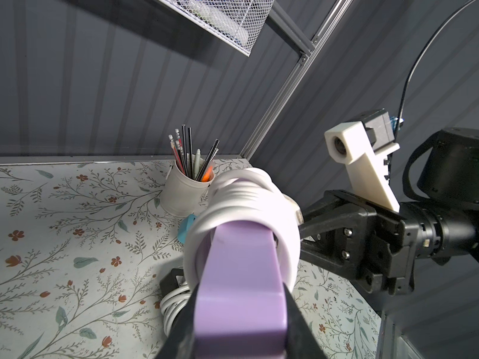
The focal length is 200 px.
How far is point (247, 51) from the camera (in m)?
0.41
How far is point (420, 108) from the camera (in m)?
0.56
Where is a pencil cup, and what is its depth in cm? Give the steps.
Position in the image: (183, 191)
Edge pixels: (164, 185), (200, 199)
Apparent size = √((200 − 164)² + (199 − 185)²) = 39 px
Real size ≈ 8.4 cm
Depth = focal length × real size / apparent size = 200 × 8.4 / 39 = 43.1 cm
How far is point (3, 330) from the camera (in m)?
0.24
